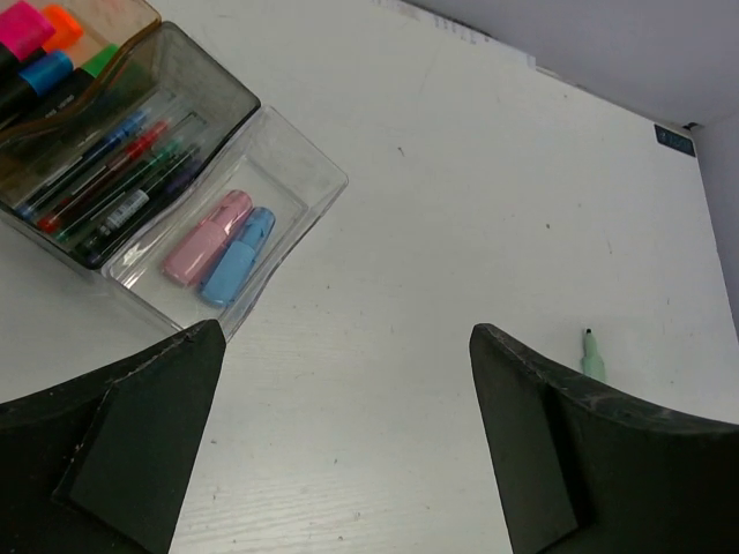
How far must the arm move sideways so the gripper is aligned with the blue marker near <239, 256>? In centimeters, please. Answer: Left: 8.4 centimeters.
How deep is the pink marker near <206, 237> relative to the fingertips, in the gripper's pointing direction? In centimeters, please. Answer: About 14.8 centimeters.
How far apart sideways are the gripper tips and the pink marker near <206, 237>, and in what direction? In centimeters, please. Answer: Left: 10.7 centimeters.
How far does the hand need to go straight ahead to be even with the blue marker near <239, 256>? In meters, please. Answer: About 0.141 meters.
